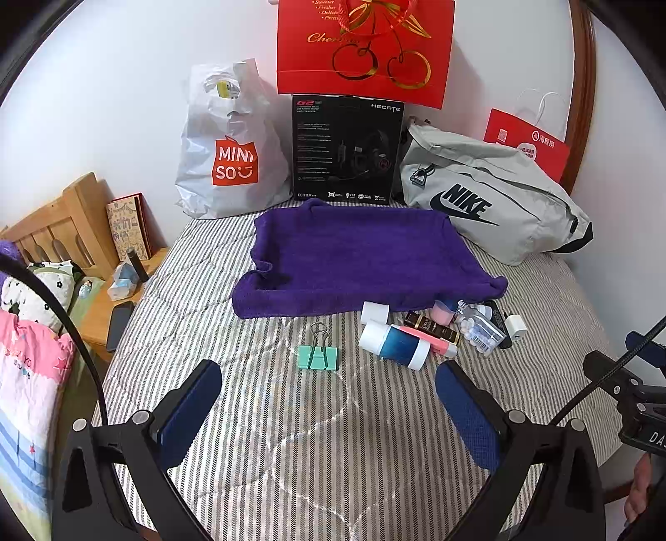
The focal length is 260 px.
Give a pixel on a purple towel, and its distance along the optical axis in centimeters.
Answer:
[357,254], 40.0 centimeters

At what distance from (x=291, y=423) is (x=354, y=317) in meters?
0.152

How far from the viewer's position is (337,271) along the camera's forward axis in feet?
1.211

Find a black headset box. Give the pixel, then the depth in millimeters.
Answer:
(345, 150), 443 millimeters

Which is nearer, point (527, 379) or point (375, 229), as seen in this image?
point (527, 379)

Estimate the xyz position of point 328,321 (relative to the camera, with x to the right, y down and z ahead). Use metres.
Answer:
(-0.001, 0.041, 0.314)

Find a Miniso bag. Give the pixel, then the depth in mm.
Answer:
(229, 153), 372 mm

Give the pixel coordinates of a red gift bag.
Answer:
(362, 45)

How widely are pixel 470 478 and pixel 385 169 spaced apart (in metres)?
0.525

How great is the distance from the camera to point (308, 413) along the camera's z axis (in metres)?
0.232

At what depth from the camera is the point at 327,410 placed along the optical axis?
0.771 feet

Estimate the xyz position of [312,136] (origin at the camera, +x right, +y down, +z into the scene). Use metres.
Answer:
(-0.032, -0.288, 0.423)

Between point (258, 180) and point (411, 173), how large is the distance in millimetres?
307

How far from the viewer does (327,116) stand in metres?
0.393

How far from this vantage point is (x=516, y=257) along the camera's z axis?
390mm

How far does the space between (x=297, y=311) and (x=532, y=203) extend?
0.430m

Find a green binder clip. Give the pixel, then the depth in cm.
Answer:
(317, 356), 26.7 cm

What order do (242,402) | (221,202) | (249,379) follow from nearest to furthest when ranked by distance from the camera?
(242,402) < (249,379) < (221,202)

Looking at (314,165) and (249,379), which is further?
(314,165)

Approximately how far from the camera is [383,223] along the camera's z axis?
451 mm

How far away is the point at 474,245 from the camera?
17.54 inches

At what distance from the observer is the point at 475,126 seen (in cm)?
45.0
